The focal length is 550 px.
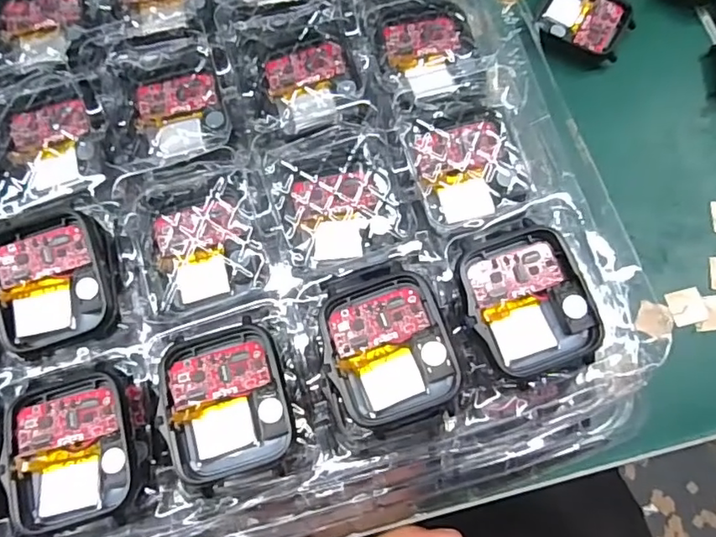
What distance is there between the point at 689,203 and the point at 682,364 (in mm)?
76

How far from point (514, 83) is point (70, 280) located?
0.174m

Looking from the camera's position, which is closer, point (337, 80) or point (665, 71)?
point (337, 80)

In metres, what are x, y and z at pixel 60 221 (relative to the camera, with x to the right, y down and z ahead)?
(-0.103, -0.016, 0.191)

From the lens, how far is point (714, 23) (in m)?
0.280

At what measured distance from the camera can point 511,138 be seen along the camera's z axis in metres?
0.195

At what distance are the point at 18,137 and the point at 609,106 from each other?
0.264 metres

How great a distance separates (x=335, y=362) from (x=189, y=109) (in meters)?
0.117

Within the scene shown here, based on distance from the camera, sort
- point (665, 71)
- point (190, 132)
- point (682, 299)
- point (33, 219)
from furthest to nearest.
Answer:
point (665, 71)
point (682, 299)
point (190, 132)
point (33, 219)

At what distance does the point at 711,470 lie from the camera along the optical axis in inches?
36.63

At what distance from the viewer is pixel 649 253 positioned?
25.5 cm

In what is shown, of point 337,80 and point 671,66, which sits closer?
point 337,80

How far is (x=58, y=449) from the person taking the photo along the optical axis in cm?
17.1

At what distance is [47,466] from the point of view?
0.170 m

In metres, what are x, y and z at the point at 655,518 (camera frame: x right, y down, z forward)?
(0.490, 0.412, 0.910)

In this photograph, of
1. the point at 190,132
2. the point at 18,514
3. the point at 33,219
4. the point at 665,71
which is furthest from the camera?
the point at 665,71

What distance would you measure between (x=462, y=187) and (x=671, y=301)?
0.401 feet

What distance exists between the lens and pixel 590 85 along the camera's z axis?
10.98 inches

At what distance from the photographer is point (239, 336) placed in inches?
6.99

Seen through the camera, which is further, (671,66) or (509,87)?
(671,66)

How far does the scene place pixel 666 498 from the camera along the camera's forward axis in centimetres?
91.9

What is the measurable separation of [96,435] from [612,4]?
0.297 metres

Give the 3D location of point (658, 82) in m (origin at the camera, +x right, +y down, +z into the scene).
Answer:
(0.149, -0.092, 0.274)
